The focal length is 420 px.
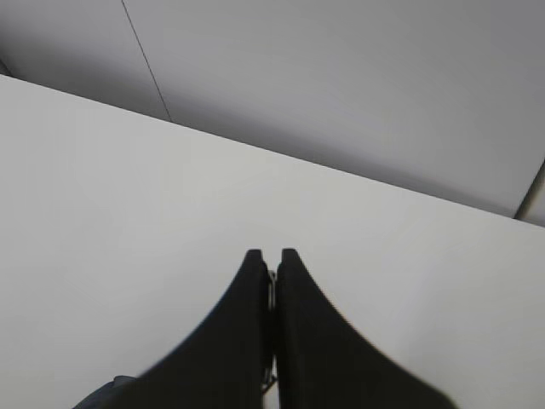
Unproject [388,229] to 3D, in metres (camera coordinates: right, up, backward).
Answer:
(0.096, -0.034, -0.351)

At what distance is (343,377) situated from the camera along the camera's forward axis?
63mm

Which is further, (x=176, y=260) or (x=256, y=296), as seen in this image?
(x=176, y=260)

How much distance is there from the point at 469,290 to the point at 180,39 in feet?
1.14

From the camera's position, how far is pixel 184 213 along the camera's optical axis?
395 mm

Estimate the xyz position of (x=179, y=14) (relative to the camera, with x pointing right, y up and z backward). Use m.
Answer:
(-0.090, 0.166, -0.399)

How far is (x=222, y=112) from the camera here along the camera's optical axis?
0.49 metres

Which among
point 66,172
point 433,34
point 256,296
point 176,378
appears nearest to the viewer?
point 176,378

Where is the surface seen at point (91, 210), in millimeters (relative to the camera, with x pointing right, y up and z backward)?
(-181, -22, -415)

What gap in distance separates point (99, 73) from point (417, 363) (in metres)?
0.51

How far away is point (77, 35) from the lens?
509 millimetres

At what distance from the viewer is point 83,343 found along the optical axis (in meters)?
0.33

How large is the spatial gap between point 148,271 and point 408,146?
0.26 meters

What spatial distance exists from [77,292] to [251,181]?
0.18 meters

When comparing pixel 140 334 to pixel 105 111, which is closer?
pixel 140 334

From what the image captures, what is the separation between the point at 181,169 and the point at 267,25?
16.7 cm

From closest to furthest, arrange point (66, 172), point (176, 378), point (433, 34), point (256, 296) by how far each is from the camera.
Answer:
point (176, 378) → point (256, 296) → point (433, 34) → point (66, 172)

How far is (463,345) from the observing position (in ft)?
0.94

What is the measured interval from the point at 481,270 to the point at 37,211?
1.351 ft

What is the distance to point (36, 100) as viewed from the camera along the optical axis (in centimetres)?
55.7

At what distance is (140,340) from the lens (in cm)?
32.3

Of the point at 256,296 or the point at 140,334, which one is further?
the point at 140,334

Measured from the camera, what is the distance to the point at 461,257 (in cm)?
32.5
